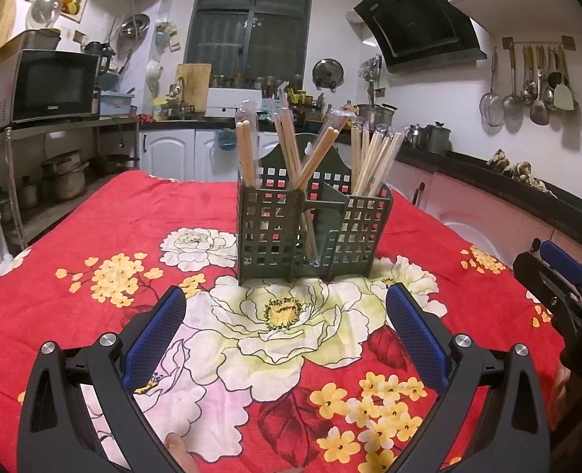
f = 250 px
point <119, 148> z distance from camera (inches) = 53.5
lens-to-point <77, 142> distance (inches) = 42.0
depth separation point <422, 314> to point <123, 298> (inches) = 4.8
straight-line distance point <123, 298> to point <240, 385> (inches) = 6.0
